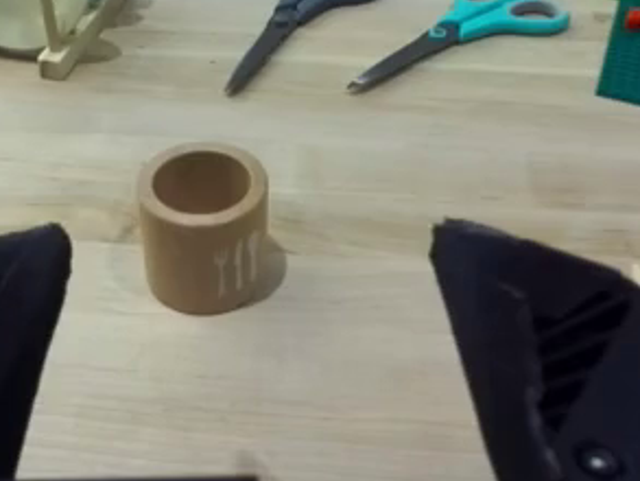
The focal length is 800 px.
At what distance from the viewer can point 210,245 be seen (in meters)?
0.34

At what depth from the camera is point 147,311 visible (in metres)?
0.37

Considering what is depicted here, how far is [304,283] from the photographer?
38.9 centimetres

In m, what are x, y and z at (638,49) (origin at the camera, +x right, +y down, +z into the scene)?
(0.219, -0.133, 0.565)

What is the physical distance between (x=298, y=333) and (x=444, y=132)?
18.1 centimetres

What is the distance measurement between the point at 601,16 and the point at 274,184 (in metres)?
0.32

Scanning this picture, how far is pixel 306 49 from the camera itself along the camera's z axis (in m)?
0.54

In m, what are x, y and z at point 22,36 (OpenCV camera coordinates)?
(-0.194, -0.134, 0.500)

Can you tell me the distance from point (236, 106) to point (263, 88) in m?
0.03

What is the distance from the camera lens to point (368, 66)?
534 millimetres

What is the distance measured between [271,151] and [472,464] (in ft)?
0.69

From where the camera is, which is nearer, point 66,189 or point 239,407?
point 239,407

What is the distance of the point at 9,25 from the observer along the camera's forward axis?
49.8 cm

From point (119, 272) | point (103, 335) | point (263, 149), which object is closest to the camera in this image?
point (103, 335)

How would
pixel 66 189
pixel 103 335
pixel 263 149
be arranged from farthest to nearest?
pixel 263 149 → pixel 66 189 → pixel 103 335

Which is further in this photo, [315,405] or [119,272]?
[119,272]

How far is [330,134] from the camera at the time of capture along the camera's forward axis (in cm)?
47.6

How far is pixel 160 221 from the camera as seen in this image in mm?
337

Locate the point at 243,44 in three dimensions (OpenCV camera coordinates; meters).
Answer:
(-0.053, -0.136, 0.544)

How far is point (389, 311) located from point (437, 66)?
222mm

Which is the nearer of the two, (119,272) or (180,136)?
(119,272)

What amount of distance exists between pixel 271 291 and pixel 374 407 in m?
0.08

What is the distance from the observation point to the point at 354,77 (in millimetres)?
522
